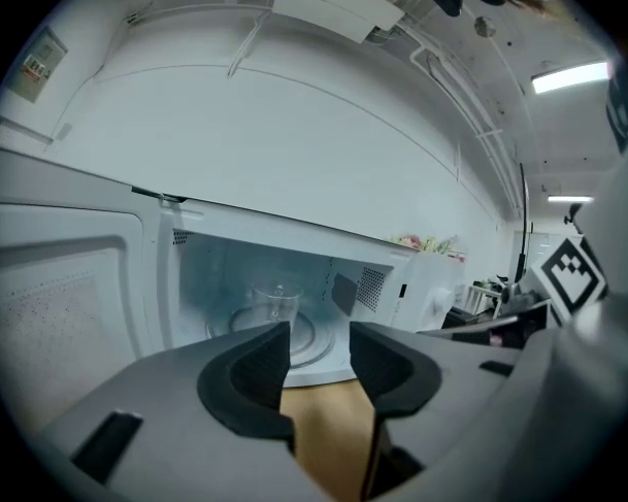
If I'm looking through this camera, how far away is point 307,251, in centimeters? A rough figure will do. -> It's roughly 18 centimeters from the lens.
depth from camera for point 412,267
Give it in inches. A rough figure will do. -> Roughly 9 inches from the viewpoint.
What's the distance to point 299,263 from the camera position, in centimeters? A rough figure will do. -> About 45 centimeters from the camera.
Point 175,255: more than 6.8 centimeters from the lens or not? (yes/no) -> Yes
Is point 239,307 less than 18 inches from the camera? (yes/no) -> Yes
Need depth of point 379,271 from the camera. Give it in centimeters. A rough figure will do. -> 24 centimeters or so.
